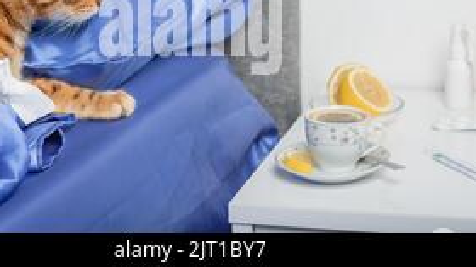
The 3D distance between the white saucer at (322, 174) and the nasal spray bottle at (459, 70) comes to 33 centimetres.
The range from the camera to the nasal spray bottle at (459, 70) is 201 centimetres.
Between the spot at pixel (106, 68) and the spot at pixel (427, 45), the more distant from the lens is the spot at pixel (427, 45).
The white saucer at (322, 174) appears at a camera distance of 177 centimetres.
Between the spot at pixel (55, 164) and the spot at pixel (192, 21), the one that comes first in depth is the spot at pixel (55, 164).
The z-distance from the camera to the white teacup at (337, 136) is 175 centimetres.
